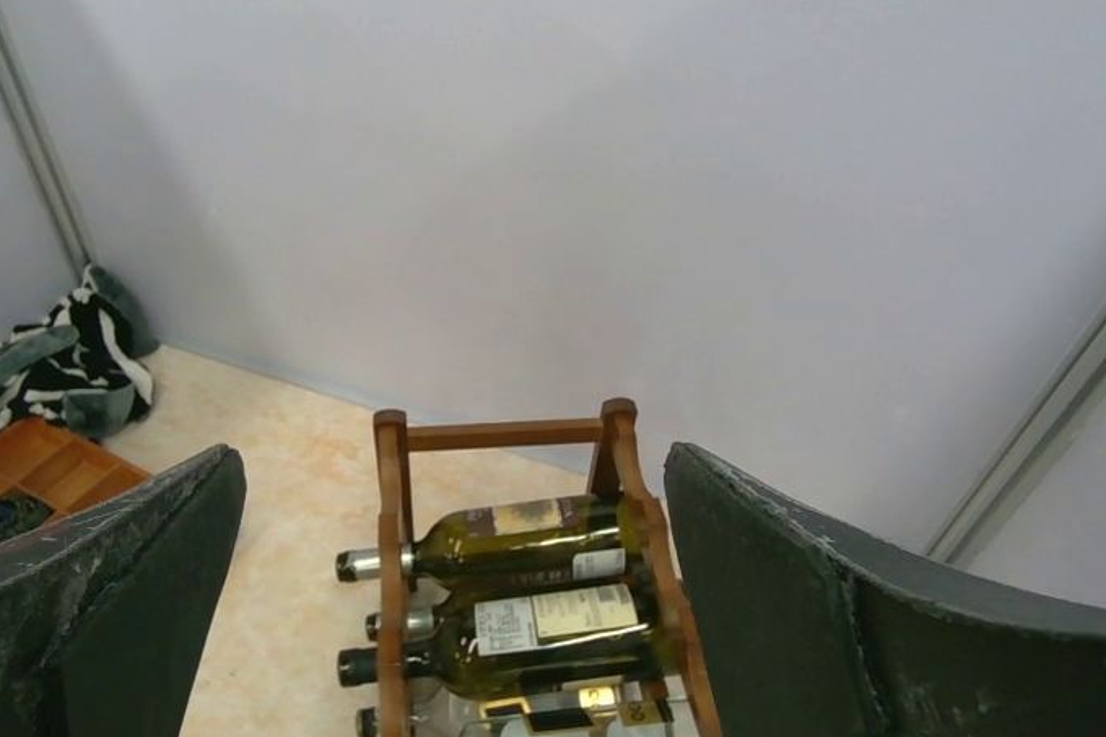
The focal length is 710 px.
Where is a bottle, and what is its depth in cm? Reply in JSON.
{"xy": [514, 646], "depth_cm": 53.5}
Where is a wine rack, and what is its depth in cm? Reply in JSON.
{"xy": [609, 430], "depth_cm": 62.8}
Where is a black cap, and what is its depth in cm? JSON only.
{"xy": [355, 662], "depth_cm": 56.3}
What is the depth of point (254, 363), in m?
1.07
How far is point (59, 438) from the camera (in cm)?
88.3
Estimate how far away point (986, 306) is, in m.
0.62
